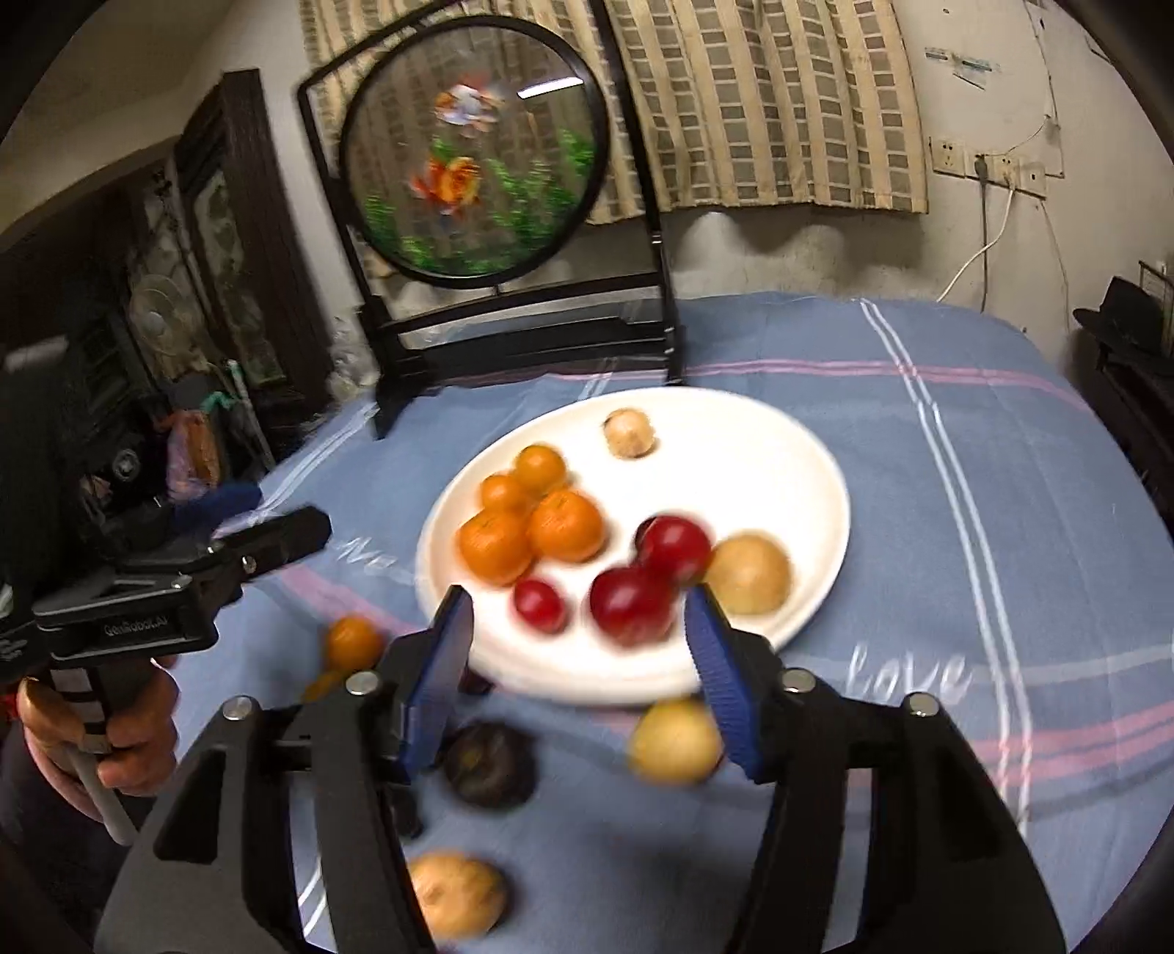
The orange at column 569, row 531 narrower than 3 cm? No
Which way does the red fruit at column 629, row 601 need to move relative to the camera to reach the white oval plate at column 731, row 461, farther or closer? Farther
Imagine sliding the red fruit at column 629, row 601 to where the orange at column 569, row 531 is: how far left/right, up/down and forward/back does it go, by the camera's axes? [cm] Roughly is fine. Left by 3 cm; up by 2 cm; forward by 6 cm
